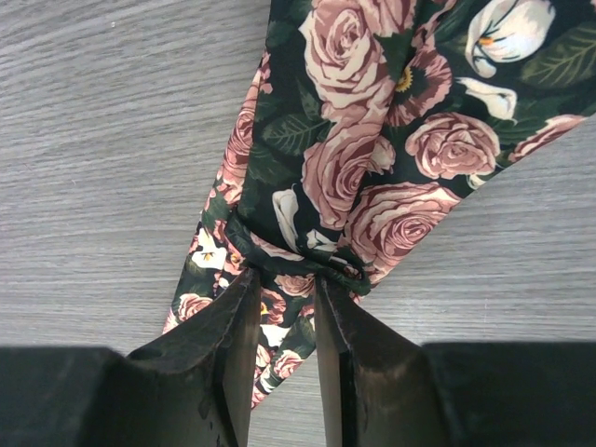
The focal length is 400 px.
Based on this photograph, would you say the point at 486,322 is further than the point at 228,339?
Yes

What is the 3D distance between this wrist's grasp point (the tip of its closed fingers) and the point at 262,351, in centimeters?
3.9

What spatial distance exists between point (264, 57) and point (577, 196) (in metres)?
0.09

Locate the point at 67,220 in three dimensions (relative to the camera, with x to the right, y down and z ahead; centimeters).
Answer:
(-9.7, -0.1, 16.7)

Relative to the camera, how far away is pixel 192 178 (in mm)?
139

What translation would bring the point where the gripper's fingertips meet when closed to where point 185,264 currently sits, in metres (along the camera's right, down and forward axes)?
(-0.040, -0.004, 0.009)

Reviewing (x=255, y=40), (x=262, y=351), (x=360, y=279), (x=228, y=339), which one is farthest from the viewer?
(x=262, y=351)

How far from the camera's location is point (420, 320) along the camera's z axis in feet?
0.49

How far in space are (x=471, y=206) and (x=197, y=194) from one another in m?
0.09

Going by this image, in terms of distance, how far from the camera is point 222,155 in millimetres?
131

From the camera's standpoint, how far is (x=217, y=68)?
0.377 feet

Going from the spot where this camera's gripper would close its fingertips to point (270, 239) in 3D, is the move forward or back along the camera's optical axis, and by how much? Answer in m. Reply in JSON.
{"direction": "back", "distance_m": 0.018}

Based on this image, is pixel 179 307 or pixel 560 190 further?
pixel 179 307

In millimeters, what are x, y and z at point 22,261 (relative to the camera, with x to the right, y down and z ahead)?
(-133, 18, 192)

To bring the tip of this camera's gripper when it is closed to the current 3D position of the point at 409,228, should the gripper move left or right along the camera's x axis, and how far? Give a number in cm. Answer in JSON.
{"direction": "right", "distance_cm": 3.7}

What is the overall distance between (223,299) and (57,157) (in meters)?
0.09

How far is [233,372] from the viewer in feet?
0.26

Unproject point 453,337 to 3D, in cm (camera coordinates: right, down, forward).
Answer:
(5.9, 4.3, 15.1)

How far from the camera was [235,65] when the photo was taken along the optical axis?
113 millimetres

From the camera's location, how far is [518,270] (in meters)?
0.13

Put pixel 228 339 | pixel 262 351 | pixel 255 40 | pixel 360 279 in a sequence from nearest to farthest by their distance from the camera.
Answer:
pixel 228 339
pixel 255 40
pixel 360 279
pixel 262 351

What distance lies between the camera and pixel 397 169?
0.356 ft

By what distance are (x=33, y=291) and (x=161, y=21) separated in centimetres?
16.3

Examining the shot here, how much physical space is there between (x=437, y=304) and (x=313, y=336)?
49 mm

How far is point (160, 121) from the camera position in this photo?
0.424 feet

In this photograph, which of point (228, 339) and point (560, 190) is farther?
point (560, 190)

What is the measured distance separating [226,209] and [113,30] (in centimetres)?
6.3
